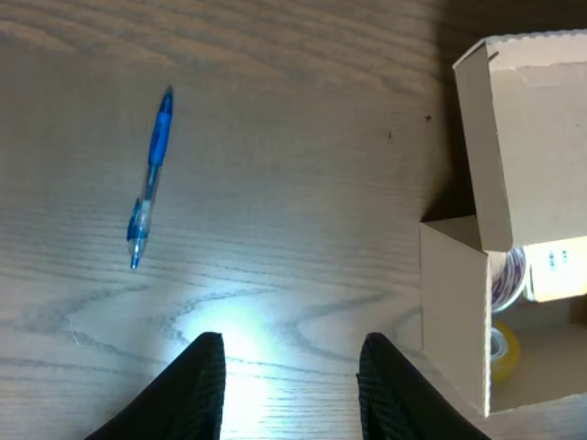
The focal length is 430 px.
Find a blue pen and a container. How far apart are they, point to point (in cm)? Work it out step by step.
Blue pen: at (150, 175), depth ≈ 33.9 cm
Container: at (453, 302), depth ≈ 35.1 cm
Difference across the image ≈ 26.6 cm
Depth difference = 35.1 − 33.9 = 1.2 cm
Distance = √(difference across the image² + depth difference²) = √(26.6² + 1.2²) = 26.6 cm
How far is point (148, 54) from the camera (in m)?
0.325
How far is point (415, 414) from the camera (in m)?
0.060
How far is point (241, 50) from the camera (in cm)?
33.7
